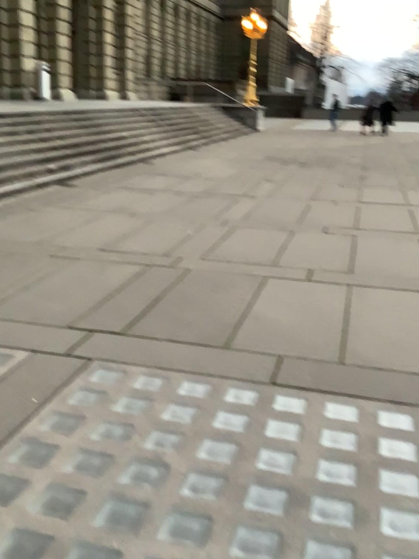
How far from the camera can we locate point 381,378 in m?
3.46

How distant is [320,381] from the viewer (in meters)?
3.42

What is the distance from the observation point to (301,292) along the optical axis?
4870mm

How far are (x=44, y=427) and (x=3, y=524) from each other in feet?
2.17

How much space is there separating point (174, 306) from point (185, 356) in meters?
0.87

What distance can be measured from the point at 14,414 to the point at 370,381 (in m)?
1.96

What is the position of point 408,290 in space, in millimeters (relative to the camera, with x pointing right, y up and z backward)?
(1662, -88, -4942)

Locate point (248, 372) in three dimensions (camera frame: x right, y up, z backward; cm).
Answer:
(23, -55, -349)

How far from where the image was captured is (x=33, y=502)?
7.74 ft

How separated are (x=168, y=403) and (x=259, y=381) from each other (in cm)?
56

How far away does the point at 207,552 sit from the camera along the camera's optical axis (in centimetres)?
214

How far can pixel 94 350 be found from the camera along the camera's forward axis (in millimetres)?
3753

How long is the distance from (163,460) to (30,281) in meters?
2.73

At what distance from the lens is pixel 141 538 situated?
220 centimetres

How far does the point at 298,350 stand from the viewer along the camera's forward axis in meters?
3.84

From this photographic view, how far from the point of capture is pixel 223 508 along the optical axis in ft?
7.75

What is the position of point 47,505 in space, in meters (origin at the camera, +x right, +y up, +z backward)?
(-0.65, -0.90, -2.35)
